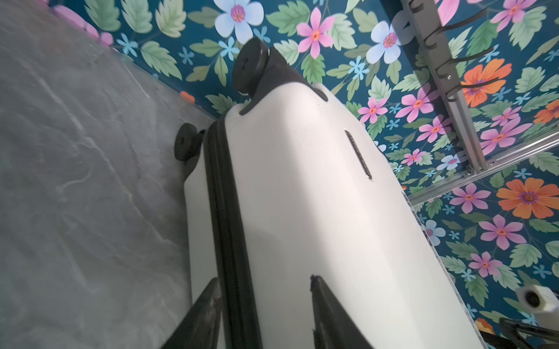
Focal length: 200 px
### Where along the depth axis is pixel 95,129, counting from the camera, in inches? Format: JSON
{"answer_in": 10}

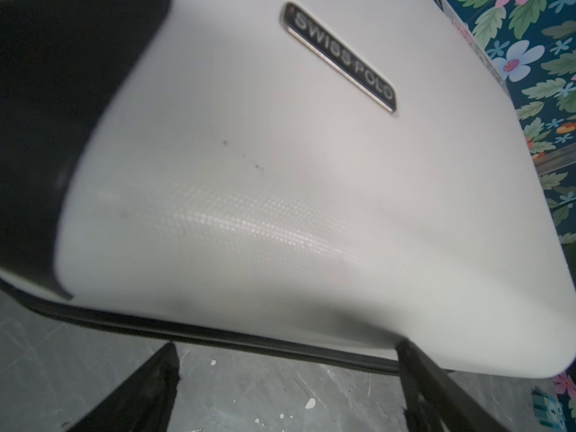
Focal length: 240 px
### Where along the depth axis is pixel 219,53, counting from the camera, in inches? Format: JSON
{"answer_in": 3}

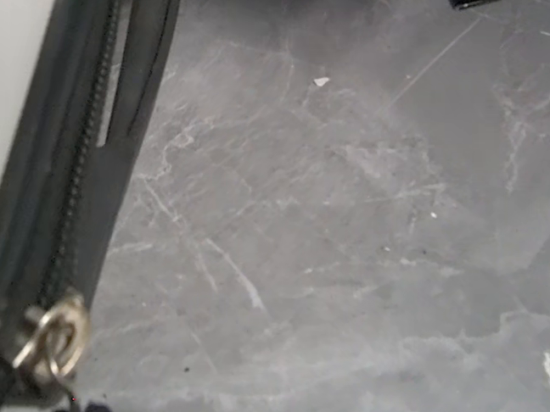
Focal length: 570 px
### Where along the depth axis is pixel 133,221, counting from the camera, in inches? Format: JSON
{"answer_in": 8}

